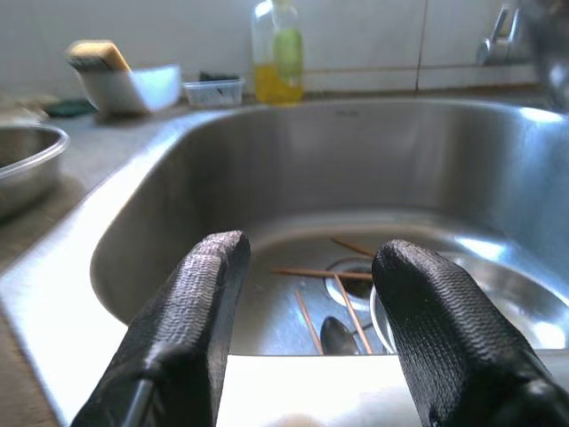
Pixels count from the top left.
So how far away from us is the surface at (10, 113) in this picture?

0.494 m.

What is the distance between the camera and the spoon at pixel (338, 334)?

0.380 m.

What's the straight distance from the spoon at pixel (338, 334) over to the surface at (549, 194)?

0.294 m.

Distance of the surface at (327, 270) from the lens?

0.496 m.

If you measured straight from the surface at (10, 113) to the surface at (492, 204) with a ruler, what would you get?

0.671 m.

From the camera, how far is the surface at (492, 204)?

0.488 m.

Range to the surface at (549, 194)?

0.416 m.

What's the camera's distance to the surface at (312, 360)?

0.116 m.

